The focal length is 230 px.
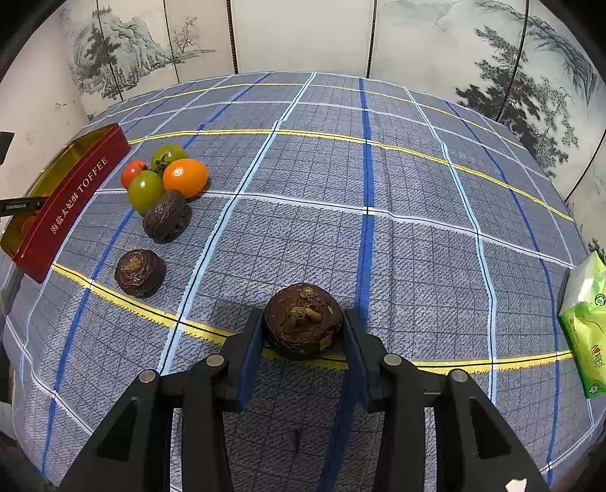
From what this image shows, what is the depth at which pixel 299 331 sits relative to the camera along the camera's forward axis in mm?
101

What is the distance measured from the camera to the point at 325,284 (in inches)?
5.42

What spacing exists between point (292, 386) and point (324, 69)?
0.910 metres

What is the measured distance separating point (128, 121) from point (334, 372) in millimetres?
565

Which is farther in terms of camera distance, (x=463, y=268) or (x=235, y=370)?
(x=463, y=268)

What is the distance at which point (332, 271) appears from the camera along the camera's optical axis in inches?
5.59

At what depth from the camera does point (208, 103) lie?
0.311 m

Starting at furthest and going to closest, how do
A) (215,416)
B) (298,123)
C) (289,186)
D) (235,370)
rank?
(298,123), (289,186), (235,370), (215,416)

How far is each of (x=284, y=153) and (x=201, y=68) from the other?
3.274 ft

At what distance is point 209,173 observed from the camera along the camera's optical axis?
0.198 metres

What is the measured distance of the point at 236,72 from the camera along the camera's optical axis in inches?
26.34

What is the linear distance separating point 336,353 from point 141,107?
63.0 centimetres

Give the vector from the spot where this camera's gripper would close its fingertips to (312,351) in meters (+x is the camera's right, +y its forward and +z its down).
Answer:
(0.004, -0.027, 0.007)

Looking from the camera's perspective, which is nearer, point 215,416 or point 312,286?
point 215,416

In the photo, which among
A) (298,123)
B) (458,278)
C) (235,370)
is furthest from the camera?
(298,123)

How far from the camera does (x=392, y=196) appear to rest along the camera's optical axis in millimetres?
182

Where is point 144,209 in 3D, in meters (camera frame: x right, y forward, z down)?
(-0.130, 0.159, -0.039)

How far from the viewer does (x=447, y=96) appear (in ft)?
1.751

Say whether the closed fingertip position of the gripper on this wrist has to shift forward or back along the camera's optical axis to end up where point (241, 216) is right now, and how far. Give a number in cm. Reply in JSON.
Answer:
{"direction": "forward", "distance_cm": 3.7}

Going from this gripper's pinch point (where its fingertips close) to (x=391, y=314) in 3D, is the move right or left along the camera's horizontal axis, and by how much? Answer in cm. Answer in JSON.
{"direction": "right", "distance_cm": 5.2}

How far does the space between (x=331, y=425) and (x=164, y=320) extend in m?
0.114

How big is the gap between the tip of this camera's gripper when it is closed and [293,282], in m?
0.024

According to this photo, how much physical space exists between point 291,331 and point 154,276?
0.309ft

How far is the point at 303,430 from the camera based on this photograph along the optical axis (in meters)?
0.094

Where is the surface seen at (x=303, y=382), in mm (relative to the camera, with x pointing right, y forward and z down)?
(1, 108, 65)

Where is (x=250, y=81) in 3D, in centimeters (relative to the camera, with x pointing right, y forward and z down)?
(-10.4, 37.6, -36.7)

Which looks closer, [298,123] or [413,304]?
[413,304]
